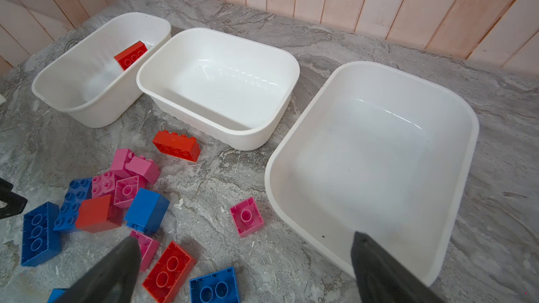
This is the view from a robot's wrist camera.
In a horizontally flipped copy of this photo, is the pink brick near (142,166) to the right or left of the pink square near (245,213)? right
If a push sent the pink brick near (142,166) sliding away from the pink square, which direction would it head from the camera's viewpoint, left or right? left
Turn the image upside down: which of the pink square or the pink brick near (142,166) would now appear lower? the pink brick
